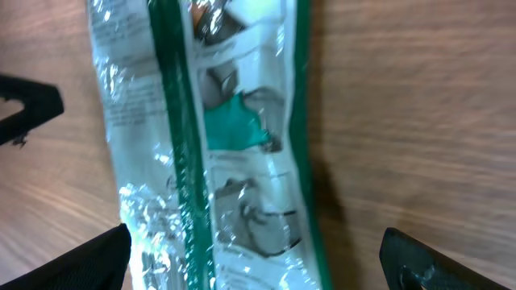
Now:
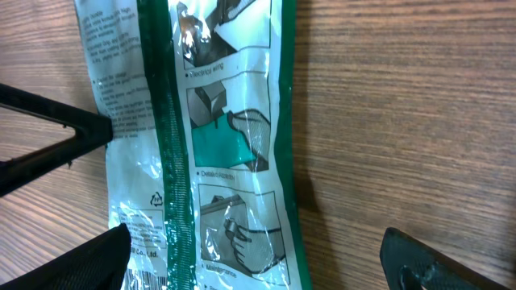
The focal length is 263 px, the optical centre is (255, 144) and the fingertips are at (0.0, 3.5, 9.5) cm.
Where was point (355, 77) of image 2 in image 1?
[381, 47]
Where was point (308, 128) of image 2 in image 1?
[326, 106]
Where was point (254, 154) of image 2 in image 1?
[267, 135]
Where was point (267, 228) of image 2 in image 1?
[282, 211]
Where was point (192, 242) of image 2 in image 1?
[207, 226]
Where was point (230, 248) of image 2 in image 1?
[246, 231]
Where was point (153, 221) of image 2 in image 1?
[170, 205]
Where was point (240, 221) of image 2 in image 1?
[255, 204]
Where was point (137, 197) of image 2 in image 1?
[151, 182]
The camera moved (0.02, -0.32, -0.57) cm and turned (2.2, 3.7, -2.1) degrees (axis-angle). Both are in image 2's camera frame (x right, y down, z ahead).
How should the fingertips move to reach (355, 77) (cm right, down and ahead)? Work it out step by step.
Match in image 1: (381, 47)
Lens distortion: small
Without the rotation = (381, 47) rotated by (-2.2, -3.7, 2.1) degrees = (362, 65)
Shift in y = 65 - 77 = -12 px
Pixels from centre = 65 - 144 = -79 px
Depth = (focal length × move down - pixels from centre × move ahead) / shift = (263 × (-0.32) - (-79) × (-0.57)) / (-12) = (-84.16 - 45.03) / (-12) = -129.19 / (-12) = 10.8 cm
Right of the camera = (x - centre x) × depth / focal length = (355 - 255) × 10.8 / 263 = 4.1 cm
Down from the camera = (y - centre y) × depth / focal length = (77 - 144) × 10.8 / 263 = -2.8 cm
From the fingertips = (right, down, depth) - fingertips = (4.1, -2.8, 10.8) - (0.0, 3.5, 9.5) = (4.1, -6.3, 1.3) cm
Is that point where the fingertips would close? no
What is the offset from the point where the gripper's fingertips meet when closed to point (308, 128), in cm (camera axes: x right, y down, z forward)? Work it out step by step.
Match in image 1: (326, 106)
Lens distortion: small
Without the rotation = (326, 106) rotated by (-2.2, -3.7, 2.1) degrees = (309, 119)
Shift in y = 119 - 128 = -9 px, too small to triangulate
Depth ≈ 11.5 cm
Right of the camera = (x - centre x) × depth / focal length = (308 - 255) × 11.5 / 263 = 2.3 cm
Down from the camera = (y - centre y) × depth / focal length = (128 - 144) × 11.5 / 263 = -0.7 cm
From the fingertips = (right, down, depth) - fingertips = (2.3, -0.7, 11.5) - (0.0, 3.5, 9.5) = (2.3, -4.2, 2.0) cm
Is that point where the fingertips would close? no
